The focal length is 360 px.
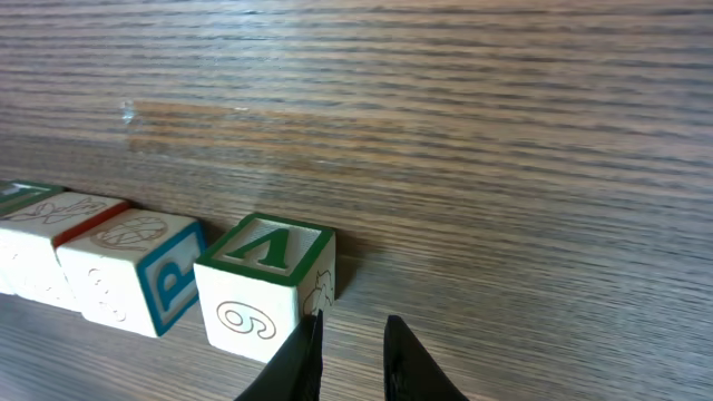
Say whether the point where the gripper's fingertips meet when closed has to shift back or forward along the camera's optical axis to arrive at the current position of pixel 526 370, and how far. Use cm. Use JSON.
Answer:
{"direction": "forward", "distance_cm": 1.7}

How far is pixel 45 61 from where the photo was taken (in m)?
0.11

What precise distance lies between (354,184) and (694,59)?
0.08 meters

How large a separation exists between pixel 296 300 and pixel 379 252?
0.102ft

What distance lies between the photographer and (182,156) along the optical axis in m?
0.12

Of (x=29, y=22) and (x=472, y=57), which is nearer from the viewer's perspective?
(x=472, y=57)

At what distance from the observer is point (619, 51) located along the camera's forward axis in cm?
7.2

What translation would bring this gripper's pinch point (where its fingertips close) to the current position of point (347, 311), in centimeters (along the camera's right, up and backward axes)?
(-0.2, -0.3, -2.8)

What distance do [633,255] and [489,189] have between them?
3.8 cm

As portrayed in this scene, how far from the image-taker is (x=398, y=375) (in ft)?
0.23

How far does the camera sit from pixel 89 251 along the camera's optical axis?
10.4 cm

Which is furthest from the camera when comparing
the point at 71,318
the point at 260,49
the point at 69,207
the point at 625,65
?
the point at 71,318

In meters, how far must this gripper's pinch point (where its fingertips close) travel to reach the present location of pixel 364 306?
0.03

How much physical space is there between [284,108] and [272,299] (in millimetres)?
50

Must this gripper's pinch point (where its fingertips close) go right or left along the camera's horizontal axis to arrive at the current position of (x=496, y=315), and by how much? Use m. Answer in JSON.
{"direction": "right", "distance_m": 0.043}

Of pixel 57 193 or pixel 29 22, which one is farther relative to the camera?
pixel 57 193

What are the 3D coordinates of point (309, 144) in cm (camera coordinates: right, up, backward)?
(-1.2, 1.5, -10.0)

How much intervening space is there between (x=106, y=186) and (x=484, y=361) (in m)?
0.14

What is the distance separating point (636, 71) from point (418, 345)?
0.234 feet

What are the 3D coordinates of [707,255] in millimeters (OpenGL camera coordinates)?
(83, -13, -83)

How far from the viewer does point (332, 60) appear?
0.09 m

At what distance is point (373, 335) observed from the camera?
0.12 meters

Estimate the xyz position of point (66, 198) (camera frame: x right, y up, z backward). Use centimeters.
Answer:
(-10.3, 0.0, -12.9)

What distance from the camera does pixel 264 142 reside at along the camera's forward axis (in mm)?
104

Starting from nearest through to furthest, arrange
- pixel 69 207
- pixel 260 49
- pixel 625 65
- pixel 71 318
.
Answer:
pixel 625 65 < pixel 260 49 < pixel 69 207 < pixel 71 318

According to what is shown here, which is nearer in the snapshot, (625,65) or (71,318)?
(625,65)

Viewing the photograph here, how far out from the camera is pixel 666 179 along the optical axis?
7.9 centimetres
